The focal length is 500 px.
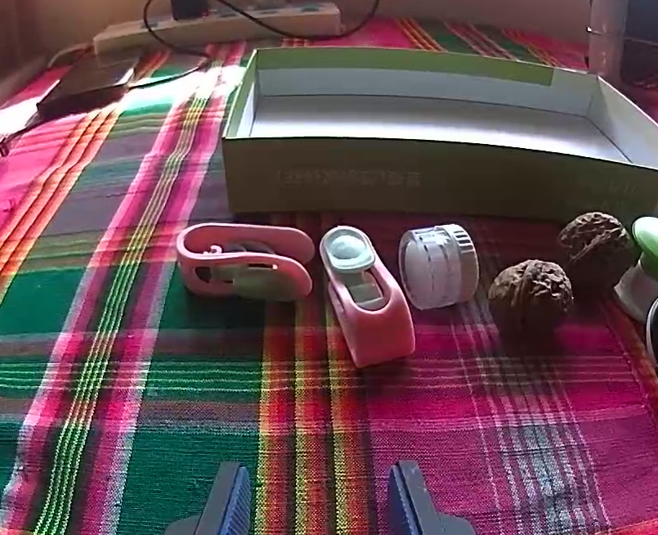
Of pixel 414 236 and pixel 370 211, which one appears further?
pixel 370 211

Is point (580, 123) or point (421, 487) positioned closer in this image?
point (421, 487)

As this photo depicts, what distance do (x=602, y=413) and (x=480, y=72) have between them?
25.0cm

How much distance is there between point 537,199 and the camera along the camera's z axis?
212mm

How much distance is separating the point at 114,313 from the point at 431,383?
11.3 centimetres

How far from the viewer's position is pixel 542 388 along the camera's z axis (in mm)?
147

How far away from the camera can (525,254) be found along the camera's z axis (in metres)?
0.200

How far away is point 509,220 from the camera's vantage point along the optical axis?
21.9cm

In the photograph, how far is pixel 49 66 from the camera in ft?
1.584

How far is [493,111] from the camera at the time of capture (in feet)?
1.044

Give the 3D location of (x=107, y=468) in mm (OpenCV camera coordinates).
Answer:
(-63, 54, 123)

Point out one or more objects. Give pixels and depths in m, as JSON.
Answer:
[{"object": "white cylinder", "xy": [438, 267], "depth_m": 0.158}]

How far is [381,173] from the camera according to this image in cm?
20.4

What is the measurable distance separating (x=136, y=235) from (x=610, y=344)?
195mm

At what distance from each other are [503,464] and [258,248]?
109mm

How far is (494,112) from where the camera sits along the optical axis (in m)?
0.316

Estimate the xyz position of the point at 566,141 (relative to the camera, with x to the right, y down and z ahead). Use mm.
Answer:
(151, -86, 294)

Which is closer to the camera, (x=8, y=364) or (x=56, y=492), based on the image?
(x=56, y=492)
